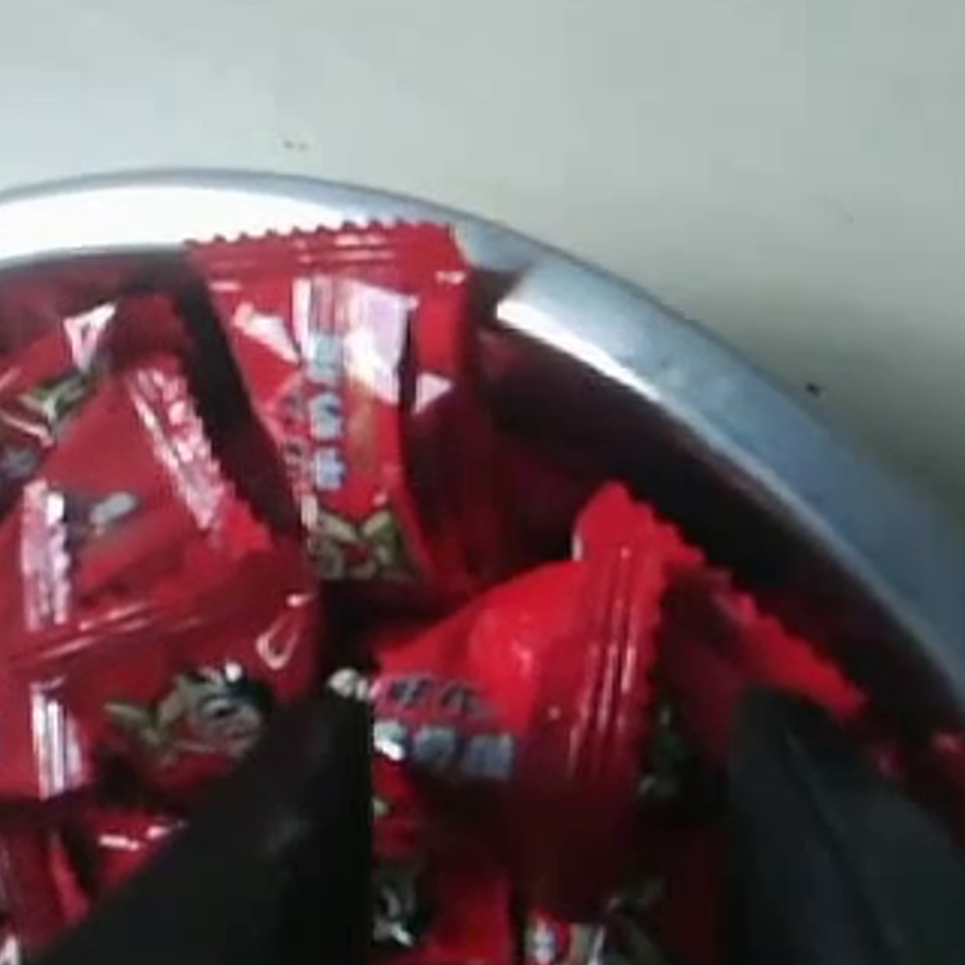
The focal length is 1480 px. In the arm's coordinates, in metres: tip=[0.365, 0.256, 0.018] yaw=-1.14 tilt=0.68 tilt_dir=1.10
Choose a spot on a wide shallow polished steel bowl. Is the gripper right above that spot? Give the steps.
Wide shallow polished steel bowl: at (601, 372)
Spot straight below the gripper: (562, 794)
Offset right in the picture ≈ 0.005 m
Offset up in the picture ≈ 0.034 m
Picture right, in the arm's axes = (cos(yaw), sin(yaw)) = (cos(-1.14), sin(-1.14)) = (0.418, -0.909)
Picture up, in the arm's axes = (-sin(yaw), cos(yaw)) = (0.909, 0.418)
Move = offset right × picture right + offset up × picture up = 0.005 × (0.418, -0.909) + 0.034 × (0.909, 0.418) = (0.033, 0.010) m
New position = tip + move = (0.365, 0.256) + (0.033, 0.010) = (0.398, 0.266) m
Length of the move = √(0.033² + 0.010²) = 0.034 m
Lined up (within 0.02 m)? 0.034 ≥ 0.02, so no
